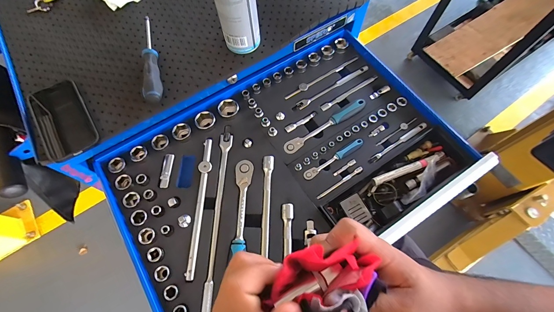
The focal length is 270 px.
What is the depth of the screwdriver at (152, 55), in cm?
48.5
